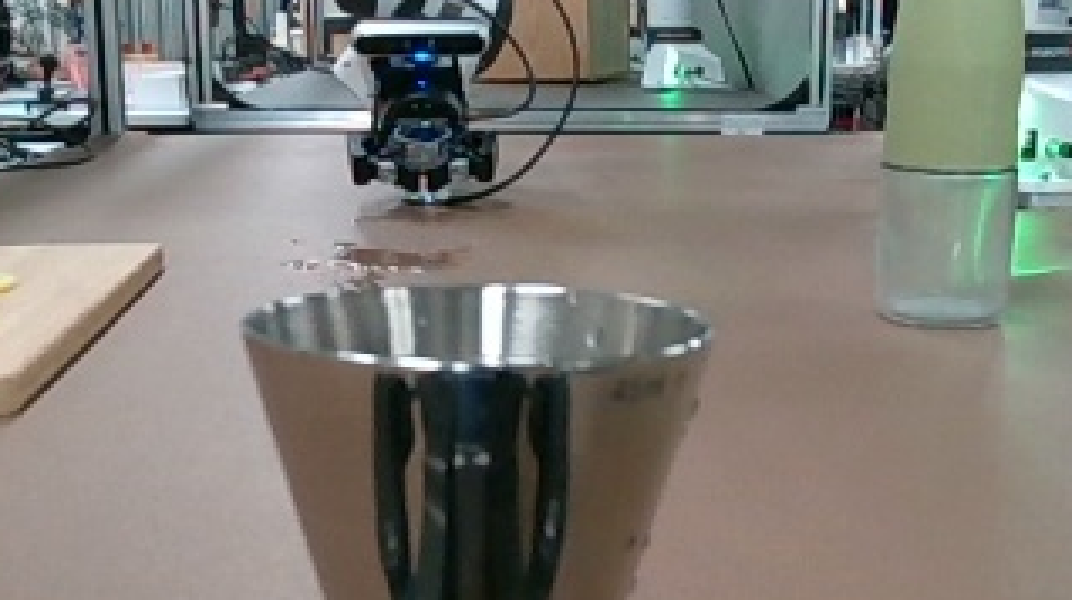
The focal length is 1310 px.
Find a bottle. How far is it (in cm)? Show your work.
Pixel: (959, 42)
Edge pixels: (886, 93), (1014, 101)
Span in pixels = √((1014 − 886)² + (101 − 93)²) = 128 px
Real span ≈ 6.6 cm
Depth = focal length × real span ÷ span in pixels = 1310 × 6.6 ÷ 128 = 67.5 cm
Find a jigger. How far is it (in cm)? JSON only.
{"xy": [477, 433], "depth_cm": 10.6}
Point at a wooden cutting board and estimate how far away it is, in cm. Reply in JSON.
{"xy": [65, 298], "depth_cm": 67.7}
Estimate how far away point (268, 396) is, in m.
0.119
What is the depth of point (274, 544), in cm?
40.0
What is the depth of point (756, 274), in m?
0.842
